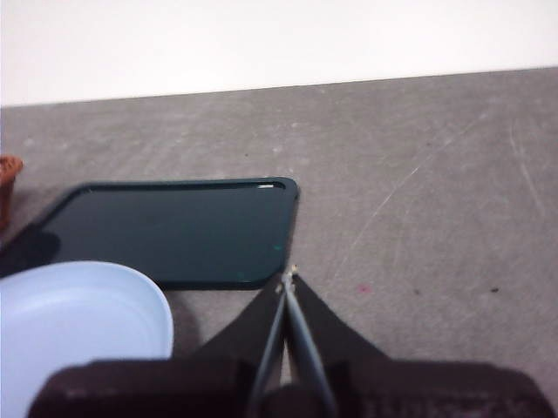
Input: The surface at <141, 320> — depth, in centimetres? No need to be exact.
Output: approximately 28 centimetres
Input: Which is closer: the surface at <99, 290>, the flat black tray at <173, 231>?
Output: the surface at <99, 290>
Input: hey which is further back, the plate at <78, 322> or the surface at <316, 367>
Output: the plate at <78, 322>
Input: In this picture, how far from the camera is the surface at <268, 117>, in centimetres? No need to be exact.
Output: approximately 61 centimetres
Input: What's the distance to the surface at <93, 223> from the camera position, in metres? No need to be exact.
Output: approximately 0.39 metres
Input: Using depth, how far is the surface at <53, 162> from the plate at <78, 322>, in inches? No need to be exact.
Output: approximately 13 inches
